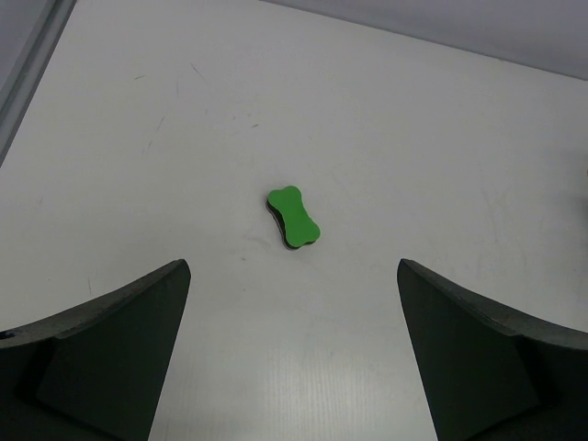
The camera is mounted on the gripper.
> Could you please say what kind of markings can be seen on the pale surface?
Faint scratches and small dark scuffs.
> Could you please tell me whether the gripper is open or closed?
It is open.
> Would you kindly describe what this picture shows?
A small green bone-shaped object with a dark side lies on a scuffed pale surface, with two dark gripper fingers reaching in from the bottom corners.
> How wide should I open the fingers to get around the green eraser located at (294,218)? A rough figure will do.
36 millimetres
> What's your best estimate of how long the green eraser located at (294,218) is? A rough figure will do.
71 millimetres
